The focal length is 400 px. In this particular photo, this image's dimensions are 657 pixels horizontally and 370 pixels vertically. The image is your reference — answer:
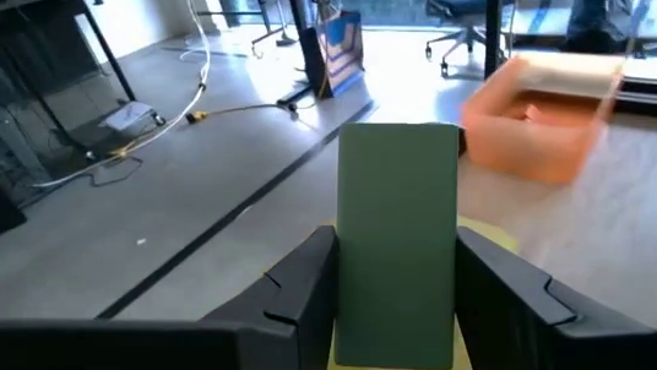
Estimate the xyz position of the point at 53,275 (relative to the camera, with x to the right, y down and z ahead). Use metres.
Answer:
(-1.230, 0.403, 1.815)

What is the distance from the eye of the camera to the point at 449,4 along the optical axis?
2551 mm

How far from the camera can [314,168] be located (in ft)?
6.90

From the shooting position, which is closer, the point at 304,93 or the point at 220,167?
the point at 220,167

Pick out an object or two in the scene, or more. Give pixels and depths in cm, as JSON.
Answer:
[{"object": "green block", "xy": [396, 249], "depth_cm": 9.4}]

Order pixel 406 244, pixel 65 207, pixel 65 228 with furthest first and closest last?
pixel 65 207, pixel 65 228, pixel 406 244

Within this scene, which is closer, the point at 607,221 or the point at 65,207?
the point at 607,221

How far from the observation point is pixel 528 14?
2914 millimetres

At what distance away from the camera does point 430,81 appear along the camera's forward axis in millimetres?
2690

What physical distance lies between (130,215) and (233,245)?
71.3 centimetres

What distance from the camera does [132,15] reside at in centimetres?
416.4

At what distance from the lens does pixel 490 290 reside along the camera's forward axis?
7.4 cm

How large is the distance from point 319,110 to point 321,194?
2.994 feet

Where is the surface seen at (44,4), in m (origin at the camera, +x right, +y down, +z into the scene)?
(-1.687, -1.077, 2.390)

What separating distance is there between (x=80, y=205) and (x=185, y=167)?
59.9cm

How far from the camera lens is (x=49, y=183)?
8.113 ft

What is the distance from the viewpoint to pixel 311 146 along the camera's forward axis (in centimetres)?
229.9

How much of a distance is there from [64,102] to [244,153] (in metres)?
1.58
